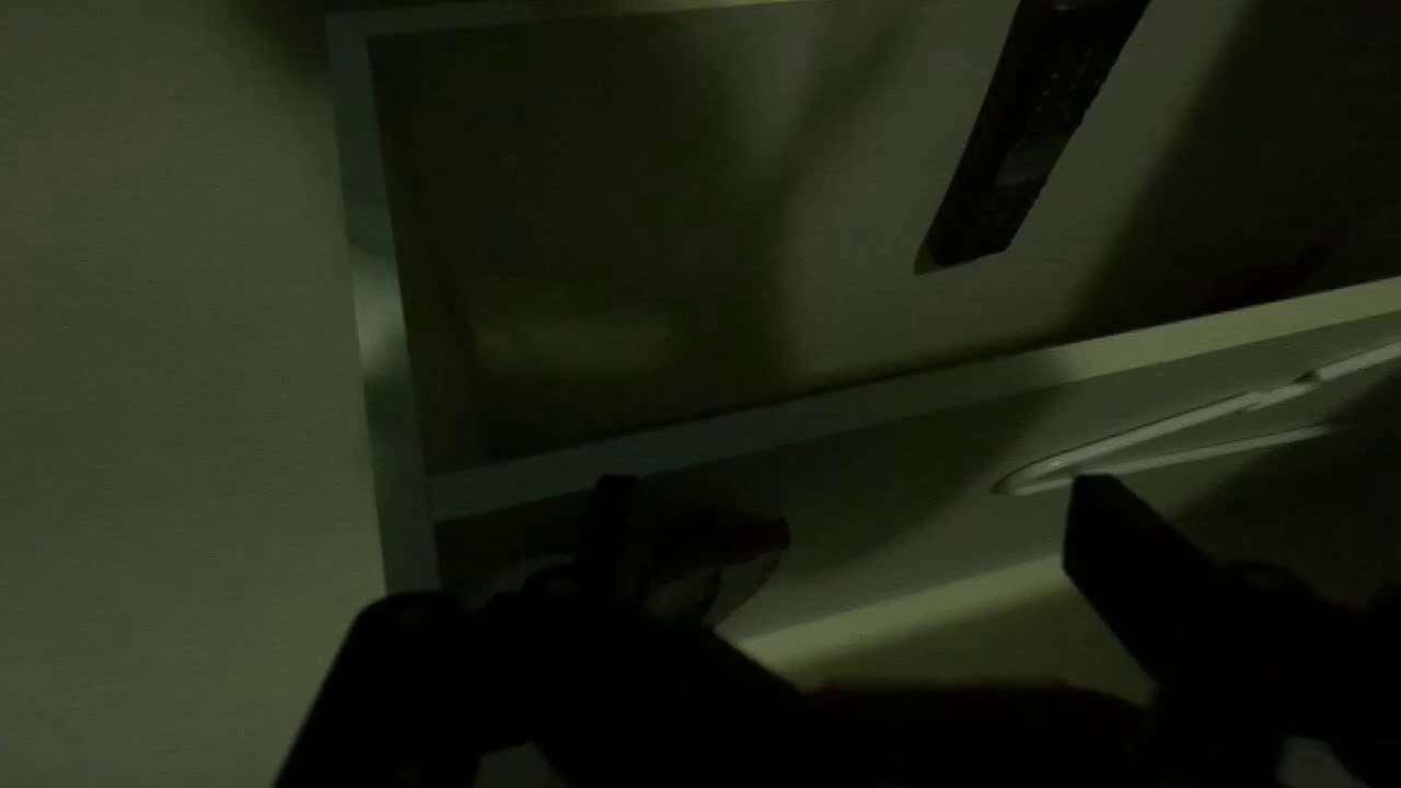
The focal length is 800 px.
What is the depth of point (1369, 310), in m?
0.279
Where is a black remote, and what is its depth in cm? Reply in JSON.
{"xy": [1018, 154], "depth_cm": 41.2}
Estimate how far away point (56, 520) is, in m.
0.497
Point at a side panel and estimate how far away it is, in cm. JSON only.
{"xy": [378, 306], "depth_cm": 23.6}
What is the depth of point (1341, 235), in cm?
69.7
